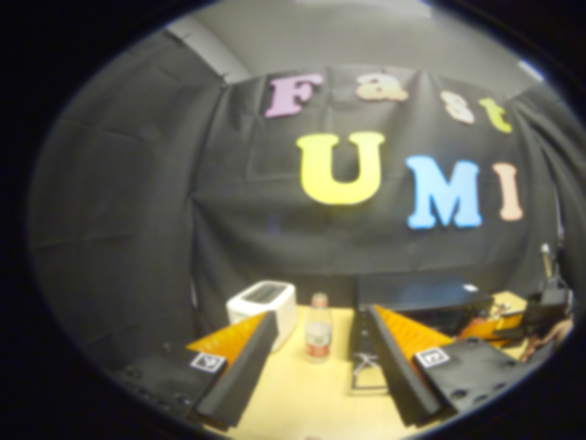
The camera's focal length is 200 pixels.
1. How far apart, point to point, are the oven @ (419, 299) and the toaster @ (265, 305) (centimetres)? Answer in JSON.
{"estimate_cm": 36.4}
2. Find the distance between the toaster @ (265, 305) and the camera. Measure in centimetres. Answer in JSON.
{"estimate_cm": 43.0}
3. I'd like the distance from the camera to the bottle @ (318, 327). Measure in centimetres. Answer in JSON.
{"estimate_cm": 35.8}
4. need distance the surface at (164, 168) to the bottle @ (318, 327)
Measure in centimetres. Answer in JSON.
{"estimate_cm": 83.7}
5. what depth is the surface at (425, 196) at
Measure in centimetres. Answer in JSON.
{"estimate_cm": 62.4}
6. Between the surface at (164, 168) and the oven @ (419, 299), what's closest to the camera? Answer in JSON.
{"estimate": "oven @ (419, 299)"}
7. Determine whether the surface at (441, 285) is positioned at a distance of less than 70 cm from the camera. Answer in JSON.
{"estimate": true}
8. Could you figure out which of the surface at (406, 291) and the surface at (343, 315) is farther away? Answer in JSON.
{"estimate": "surface at (343, 315)"}
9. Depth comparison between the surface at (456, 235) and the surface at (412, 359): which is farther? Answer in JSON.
{"estimate": "surface at (456, 235)"}
